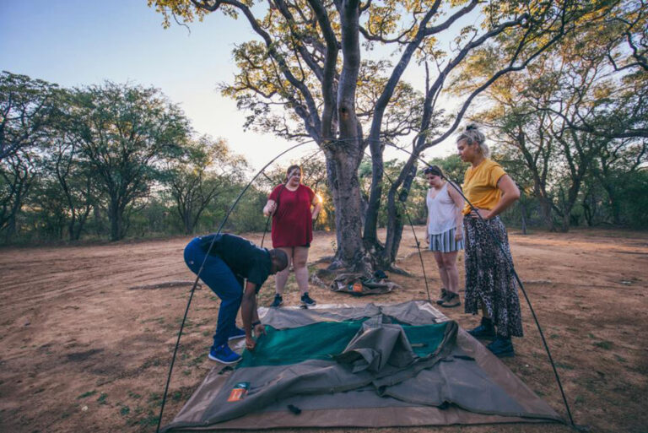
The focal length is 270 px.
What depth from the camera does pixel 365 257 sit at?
5398 mm

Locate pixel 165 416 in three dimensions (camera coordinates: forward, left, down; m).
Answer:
(1.72, 1.00, 1.26)

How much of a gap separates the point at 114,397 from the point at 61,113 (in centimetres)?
1749

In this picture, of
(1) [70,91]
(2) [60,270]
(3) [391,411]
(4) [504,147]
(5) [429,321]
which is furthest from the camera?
(4) [504,147]

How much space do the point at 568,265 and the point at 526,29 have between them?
541cm

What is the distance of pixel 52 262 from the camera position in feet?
26.4

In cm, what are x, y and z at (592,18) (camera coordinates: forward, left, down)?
(605, -598, -441)

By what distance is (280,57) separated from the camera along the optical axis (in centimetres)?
516

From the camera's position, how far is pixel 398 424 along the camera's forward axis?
156 cm

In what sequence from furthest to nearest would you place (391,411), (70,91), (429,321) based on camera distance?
(70,91), (429,321), (391,411)

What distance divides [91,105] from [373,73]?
14710mm

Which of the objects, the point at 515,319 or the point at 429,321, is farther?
the point at 429,321

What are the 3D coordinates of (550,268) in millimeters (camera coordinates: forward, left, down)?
(5848, -4871, 1125)

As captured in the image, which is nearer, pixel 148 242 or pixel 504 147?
pixel 148 242

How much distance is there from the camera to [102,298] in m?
4.30

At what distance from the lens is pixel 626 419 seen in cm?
158

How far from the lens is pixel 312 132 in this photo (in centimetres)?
697

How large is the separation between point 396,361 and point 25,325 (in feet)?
14.2

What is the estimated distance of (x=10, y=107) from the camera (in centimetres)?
1241

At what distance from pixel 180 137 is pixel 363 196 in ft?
44.7

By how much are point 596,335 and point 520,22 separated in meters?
5.90

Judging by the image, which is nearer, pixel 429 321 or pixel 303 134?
pixel 429 321

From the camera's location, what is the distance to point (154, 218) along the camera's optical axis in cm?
2195
